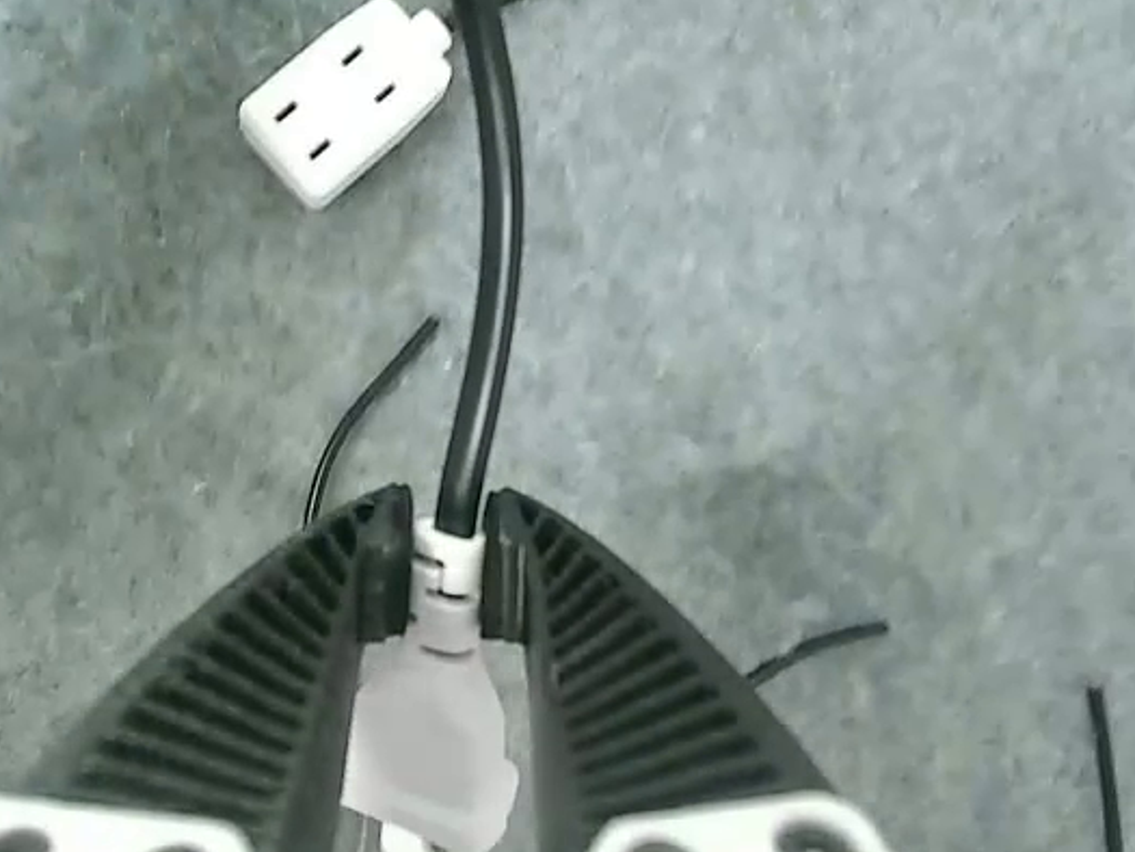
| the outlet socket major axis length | 6cm |
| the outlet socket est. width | 3cm |
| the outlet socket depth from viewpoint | 26cm |
